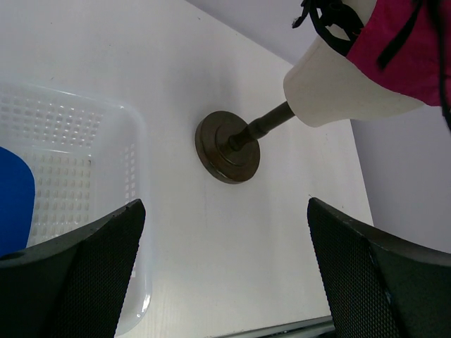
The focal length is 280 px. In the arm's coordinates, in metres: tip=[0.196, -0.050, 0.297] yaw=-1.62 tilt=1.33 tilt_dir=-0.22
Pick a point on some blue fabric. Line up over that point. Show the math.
Blue fabric: at (16, 176)
Going straight down, the gripper lands at: (99, 253)
Offset right in the picture: about -0.111 m
Offset up in the picture: about 0.077 m
Picture right, in the arm's axes = (cos(yaw), sin(yaw)) = (cos(-1.62), sin(-1.62)) = (-0.049, -0.999)
Picture up, in the arm's axes = (-sin(yaw), cos(yaw)) = (0.999, -0.049)
Move = offset right * picture right + offset up * picture up = -0.111 * (-0.049, -0.999) + 0.077 * (0.999, -0.049) = (0.082, 0.107) m
Goal = tip + move = (0.196, -0.050) + (0.082, 0.107) = (0.278, 0.057) m
Distance to move = sqrt(0.082^2 + 0.107^2) = 0.135 m
Lined up before moving (within 0.02 m)? 0.135 >= 0.02, so no
